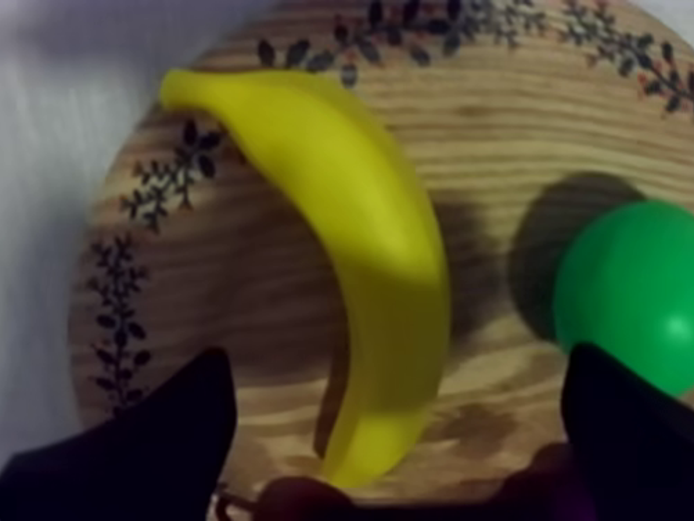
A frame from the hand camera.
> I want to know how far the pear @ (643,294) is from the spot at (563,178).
Approx. 62 millimeters
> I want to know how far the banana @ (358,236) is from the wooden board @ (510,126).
Approx. 74 millimeters
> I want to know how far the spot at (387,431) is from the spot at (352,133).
Approx. 98 millimeters
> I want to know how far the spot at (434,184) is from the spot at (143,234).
Approx. 103 millimeters
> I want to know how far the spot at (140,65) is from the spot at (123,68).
Approx. 7 millimeters
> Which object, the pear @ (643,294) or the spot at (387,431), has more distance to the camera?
The spot at (387,431)
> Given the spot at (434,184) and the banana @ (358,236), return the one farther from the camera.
The spot at (434,184)
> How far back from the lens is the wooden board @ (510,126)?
Approx. 180 millimeters
